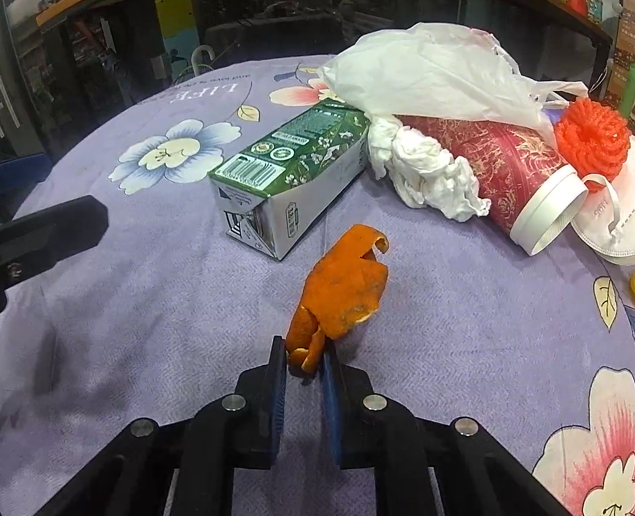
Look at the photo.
So how far away from us is pixel 308,47 in this picture?
(A) 231.8 cm
(B) 428.8 cm
(C) 125.3 cm
C
how far away is pixel 135,184 from the camera in this shot
(A) 11.3 cm
(B) 22.6 cm
B
Need to know if pixel 138,214 is further from the camera than pixel 449,305.
(A) No
(B) Yes
B
Please tell me whether pixel 161,332 or pixel 260,270 is farther from the camera.
(A) pixel 260,270
(B) pixel 161,332
A
